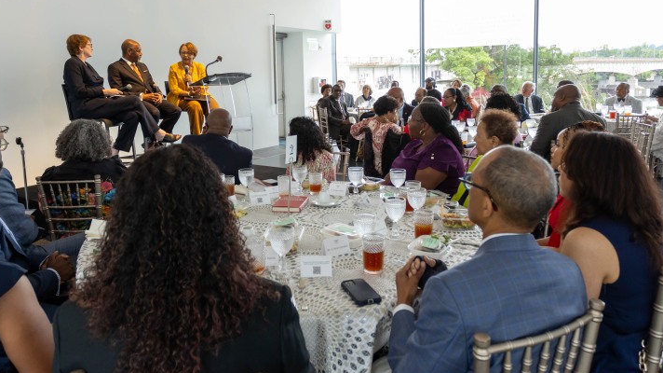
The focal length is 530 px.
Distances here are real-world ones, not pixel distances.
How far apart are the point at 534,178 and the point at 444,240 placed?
2.70ft

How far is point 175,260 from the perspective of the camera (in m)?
1.11

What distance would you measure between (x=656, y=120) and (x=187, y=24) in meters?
7.14

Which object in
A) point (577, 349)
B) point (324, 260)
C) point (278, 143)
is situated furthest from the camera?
point (278, 143)

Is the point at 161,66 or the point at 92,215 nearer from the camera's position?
the point at 92,215

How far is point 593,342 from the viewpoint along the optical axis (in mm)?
1273

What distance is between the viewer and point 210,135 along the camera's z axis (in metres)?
3.92

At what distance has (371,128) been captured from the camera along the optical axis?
16.7 feet

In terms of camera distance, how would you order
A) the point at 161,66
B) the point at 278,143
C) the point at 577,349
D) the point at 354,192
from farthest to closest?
the point at 278,143 → the point at 161,66 → the point at 354,192 → the point at 577,349

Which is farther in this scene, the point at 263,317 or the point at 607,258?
the point at 607,258

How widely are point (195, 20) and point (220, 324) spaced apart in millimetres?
8338

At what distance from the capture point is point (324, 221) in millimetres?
2494

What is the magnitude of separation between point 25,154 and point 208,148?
13.8 feet

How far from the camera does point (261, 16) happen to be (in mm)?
9699

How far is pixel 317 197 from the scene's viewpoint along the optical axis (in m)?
2.90

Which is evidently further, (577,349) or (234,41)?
(234,41)

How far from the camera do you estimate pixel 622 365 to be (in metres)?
1.57

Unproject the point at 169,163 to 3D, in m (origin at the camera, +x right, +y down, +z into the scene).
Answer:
(-0.35, -0.05, 1.16)

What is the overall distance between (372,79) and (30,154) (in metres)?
7.85

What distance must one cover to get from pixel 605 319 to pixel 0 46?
704 centimetres

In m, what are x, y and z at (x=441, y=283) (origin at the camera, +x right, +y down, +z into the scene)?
(0.25, 0.22, 1.19)

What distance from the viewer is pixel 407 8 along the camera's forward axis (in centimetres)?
1153

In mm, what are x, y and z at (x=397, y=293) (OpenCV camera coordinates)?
(203, 330, 1637)
